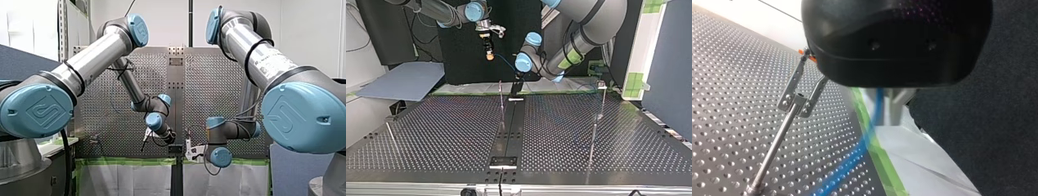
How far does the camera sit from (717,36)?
62.0 cm

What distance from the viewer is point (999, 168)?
64.1cm

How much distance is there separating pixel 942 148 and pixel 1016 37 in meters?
0.40

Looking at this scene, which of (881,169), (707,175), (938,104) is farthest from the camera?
(938,104)

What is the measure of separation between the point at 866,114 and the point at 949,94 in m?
0.36

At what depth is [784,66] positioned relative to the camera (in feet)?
2.20

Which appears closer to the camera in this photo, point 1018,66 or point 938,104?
point 1018,66

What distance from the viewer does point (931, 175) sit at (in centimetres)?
55.7

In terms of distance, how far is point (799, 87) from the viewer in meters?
0.60

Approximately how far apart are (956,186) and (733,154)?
487 millimetres

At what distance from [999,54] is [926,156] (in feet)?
1.28

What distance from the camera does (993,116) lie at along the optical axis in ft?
2.39

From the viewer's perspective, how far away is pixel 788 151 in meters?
0.37

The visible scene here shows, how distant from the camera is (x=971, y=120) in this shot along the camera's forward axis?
2.567 feet

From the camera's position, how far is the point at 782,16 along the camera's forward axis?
3.998ft

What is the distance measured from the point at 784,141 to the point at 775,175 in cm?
7.7

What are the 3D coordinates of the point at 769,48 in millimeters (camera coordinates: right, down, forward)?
(-271, -141, 738)

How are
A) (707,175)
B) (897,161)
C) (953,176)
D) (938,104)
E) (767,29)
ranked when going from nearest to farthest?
1. (707,175)
2. (897,161)
3. (953,176)
4. (938,104)
5. (767,29)

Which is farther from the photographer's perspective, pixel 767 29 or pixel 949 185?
pixel 767 29

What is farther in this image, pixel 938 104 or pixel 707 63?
pixel 938 104

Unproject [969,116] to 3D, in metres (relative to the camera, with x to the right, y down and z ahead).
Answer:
(0.326, 0.058, 0.792)

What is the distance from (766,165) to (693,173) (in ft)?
0.23

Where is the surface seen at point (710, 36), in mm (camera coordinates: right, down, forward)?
(-354, -142, 595)
